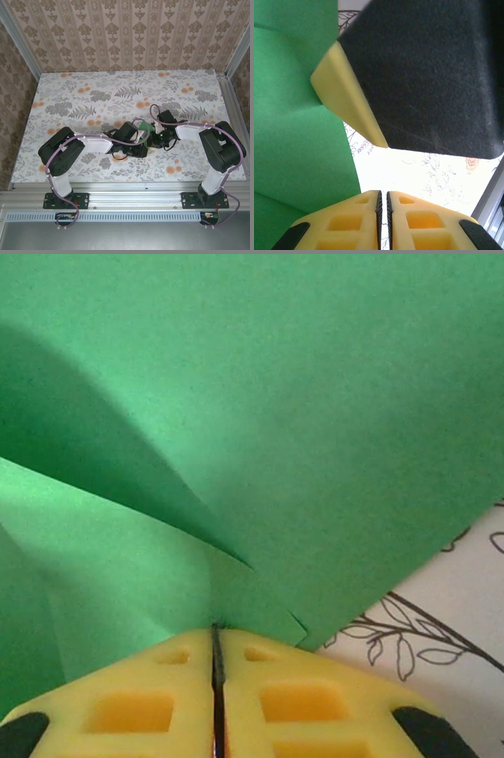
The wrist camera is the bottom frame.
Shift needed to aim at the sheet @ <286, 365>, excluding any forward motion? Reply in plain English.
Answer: I'd say 9mm to the right and 54mm up.
